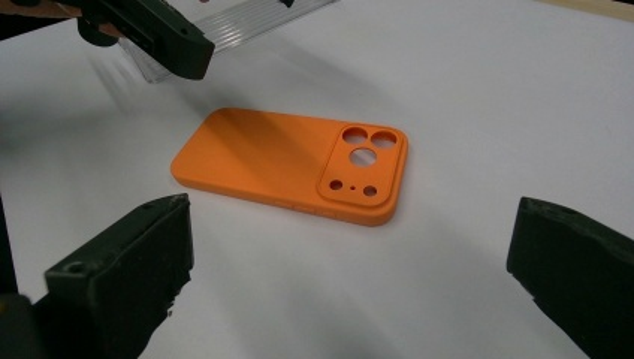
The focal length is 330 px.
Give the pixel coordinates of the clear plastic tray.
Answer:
[226,30]

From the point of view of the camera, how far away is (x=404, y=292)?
0.161m

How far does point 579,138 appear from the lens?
21.1cm

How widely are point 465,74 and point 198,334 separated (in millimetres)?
271

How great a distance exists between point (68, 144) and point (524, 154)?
351 mm

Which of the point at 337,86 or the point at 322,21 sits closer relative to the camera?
the point at 337,86

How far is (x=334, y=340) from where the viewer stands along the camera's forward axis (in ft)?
0.492

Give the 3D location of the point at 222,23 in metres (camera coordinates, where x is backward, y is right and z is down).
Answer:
(-0.376, -0.110, -0.182)

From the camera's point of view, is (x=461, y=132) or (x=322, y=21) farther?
(x=322, y=21)

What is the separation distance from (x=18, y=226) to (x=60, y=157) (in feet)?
0.217

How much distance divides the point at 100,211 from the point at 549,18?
42.6cm

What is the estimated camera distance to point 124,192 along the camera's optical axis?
0.228m

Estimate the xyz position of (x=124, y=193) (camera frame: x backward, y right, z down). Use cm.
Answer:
(-22.7, -13.5, 1.0)

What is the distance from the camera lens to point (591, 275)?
6.4 cm

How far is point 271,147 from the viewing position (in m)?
0.223

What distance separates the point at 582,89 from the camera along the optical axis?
9.54 inches

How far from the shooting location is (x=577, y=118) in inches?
8.76
